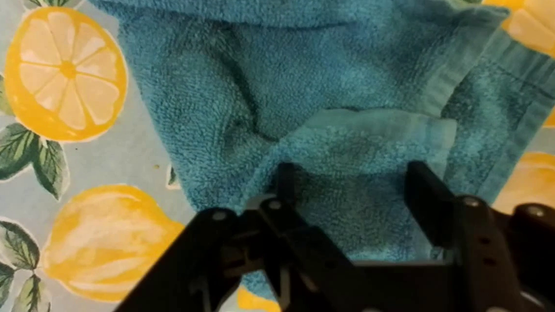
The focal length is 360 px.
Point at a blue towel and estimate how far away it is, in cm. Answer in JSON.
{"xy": [315, 68], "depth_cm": 17.9}
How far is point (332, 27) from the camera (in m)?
0.176
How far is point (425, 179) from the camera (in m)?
0.146
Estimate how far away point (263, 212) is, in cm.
12.1
